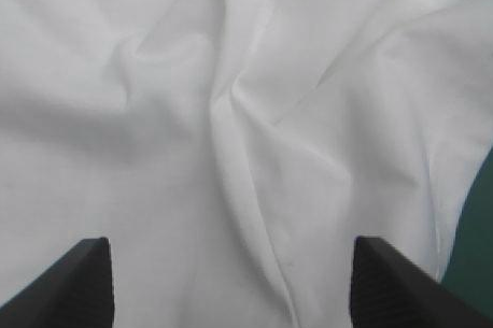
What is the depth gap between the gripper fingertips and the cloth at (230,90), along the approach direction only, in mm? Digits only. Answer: 106
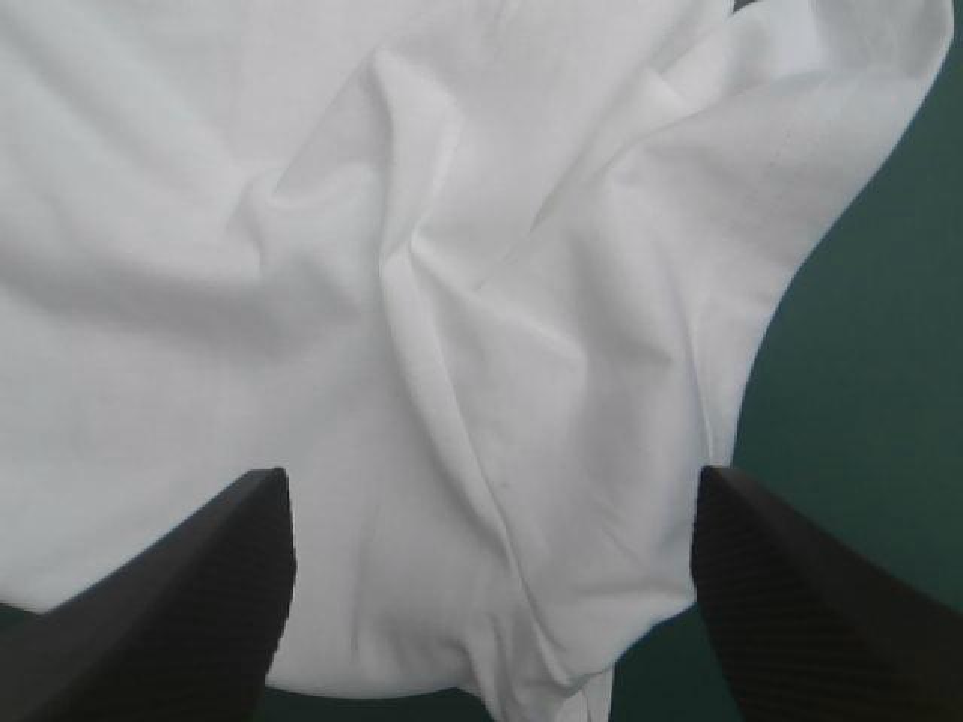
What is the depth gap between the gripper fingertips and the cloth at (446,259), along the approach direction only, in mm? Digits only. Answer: 101
